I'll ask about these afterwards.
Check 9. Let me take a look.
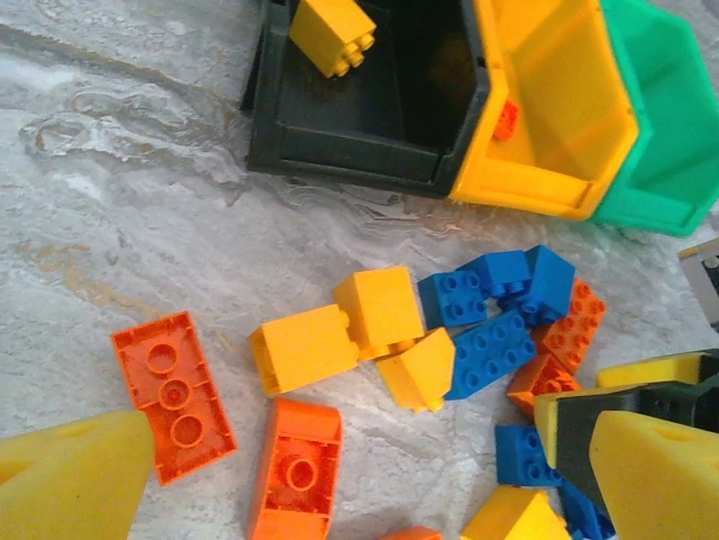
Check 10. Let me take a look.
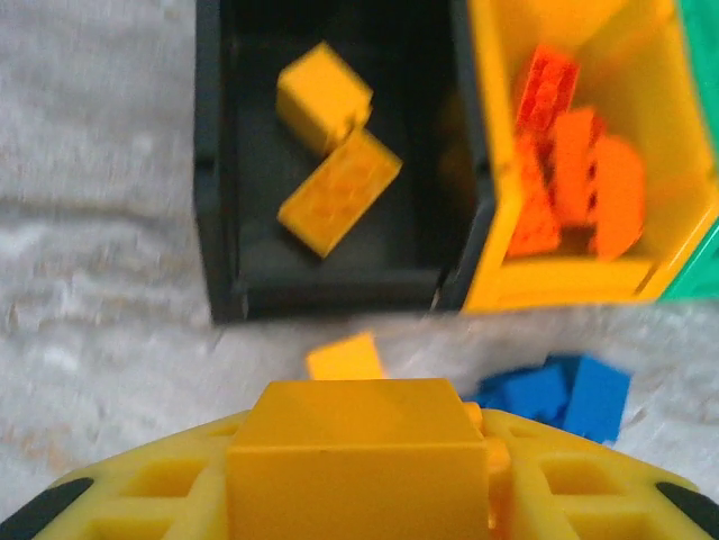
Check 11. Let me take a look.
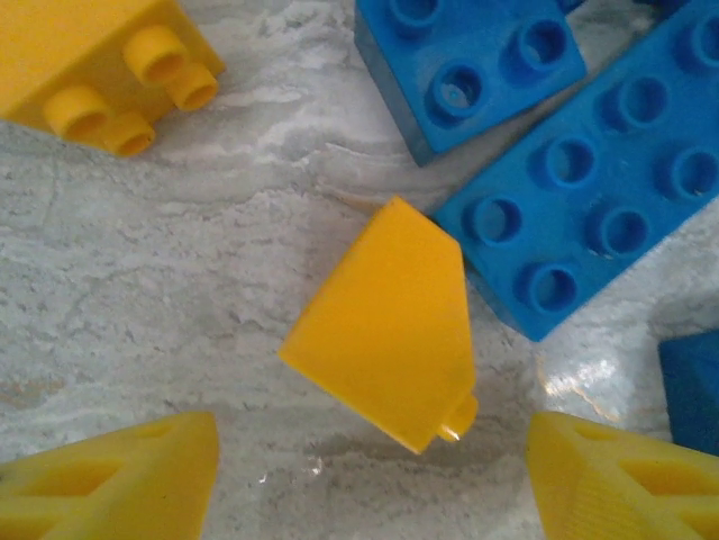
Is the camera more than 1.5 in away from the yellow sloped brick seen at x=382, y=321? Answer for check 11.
yes

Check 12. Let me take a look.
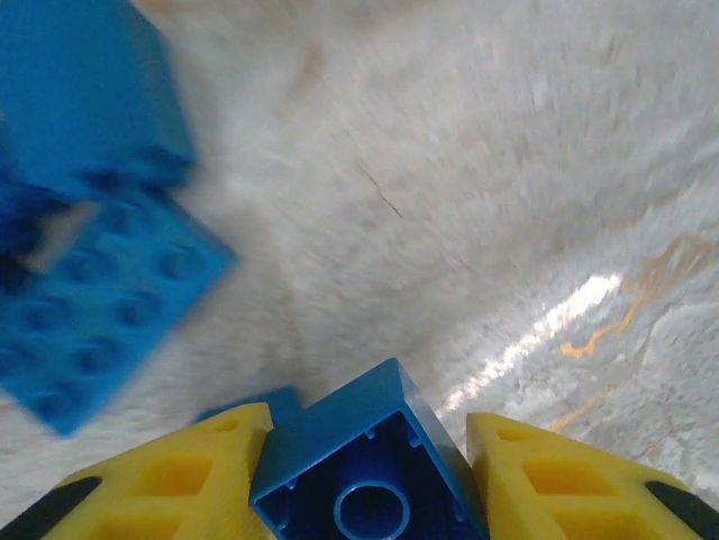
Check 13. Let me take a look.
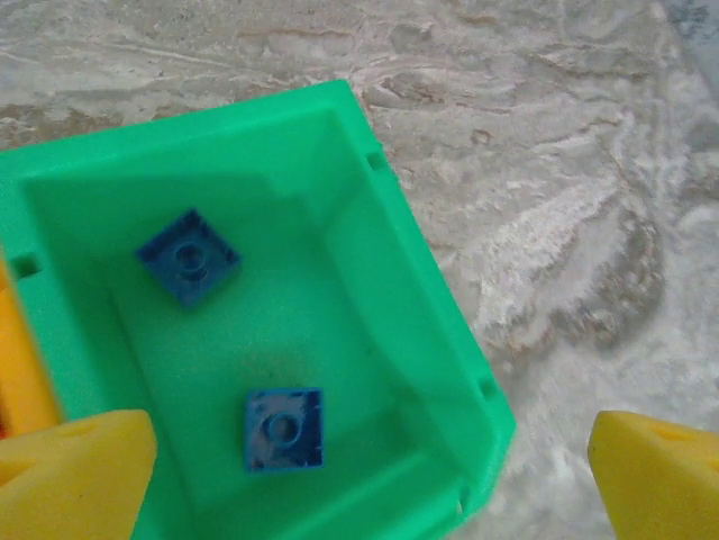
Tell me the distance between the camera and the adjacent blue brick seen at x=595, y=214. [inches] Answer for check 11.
3.1 in

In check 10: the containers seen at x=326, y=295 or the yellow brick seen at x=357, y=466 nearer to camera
the yellow brick

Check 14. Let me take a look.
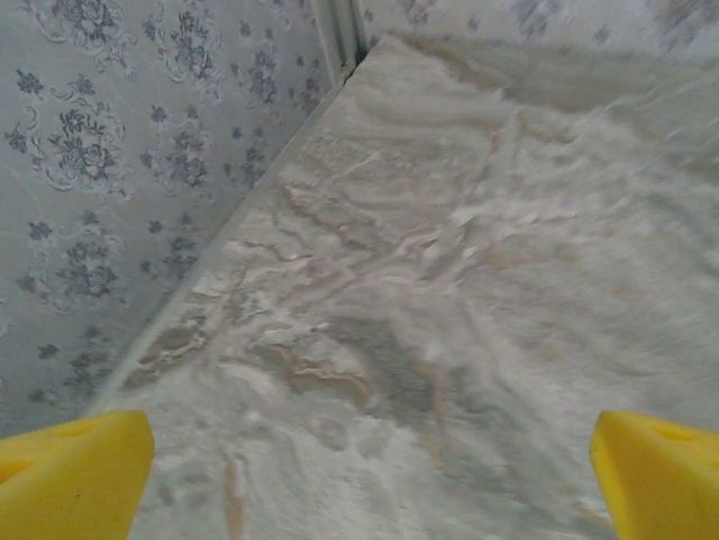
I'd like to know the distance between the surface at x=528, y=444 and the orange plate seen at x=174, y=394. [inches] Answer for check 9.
7.5 in

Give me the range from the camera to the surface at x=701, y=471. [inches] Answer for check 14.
2.6 in

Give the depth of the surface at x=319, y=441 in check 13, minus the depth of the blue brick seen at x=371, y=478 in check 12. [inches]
4.2 in

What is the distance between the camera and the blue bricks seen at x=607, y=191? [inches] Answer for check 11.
3.1 in

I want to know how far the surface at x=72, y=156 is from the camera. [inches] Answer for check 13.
5.1 in

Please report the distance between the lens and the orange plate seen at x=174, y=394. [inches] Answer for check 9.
7.3 in

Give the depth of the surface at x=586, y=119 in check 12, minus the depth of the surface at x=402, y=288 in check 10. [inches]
-3.1 in

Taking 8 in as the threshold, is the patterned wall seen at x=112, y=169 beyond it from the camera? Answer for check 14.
yes

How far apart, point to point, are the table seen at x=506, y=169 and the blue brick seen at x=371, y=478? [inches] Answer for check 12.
3.7 in

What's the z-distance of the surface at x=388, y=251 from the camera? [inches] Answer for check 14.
12.3 in

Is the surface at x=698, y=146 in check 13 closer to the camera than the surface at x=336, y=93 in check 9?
no

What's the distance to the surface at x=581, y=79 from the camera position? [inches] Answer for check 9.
12.5 in

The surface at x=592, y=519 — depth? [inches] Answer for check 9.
9.8 in

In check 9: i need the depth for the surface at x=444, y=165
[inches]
9.9 in

